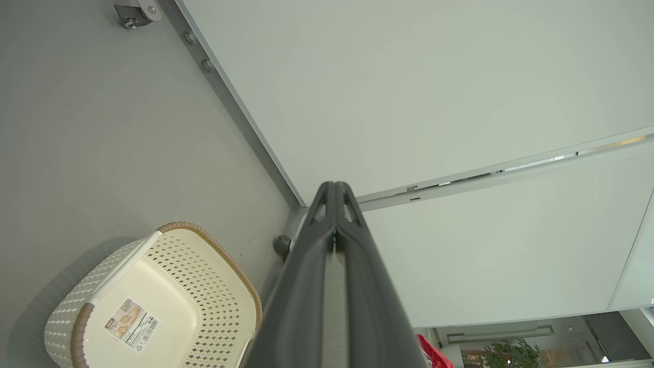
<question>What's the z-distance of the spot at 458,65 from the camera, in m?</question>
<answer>0.624</answer>
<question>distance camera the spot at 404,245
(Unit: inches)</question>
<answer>40.8</answer>
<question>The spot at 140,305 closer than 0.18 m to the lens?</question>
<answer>Nope</answer>
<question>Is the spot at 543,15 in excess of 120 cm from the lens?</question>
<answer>Nope</answer>
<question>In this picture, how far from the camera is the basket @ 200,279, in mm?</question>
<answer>505</answer>
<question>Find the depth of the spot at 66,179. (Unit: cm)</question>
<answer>39.3</answer>
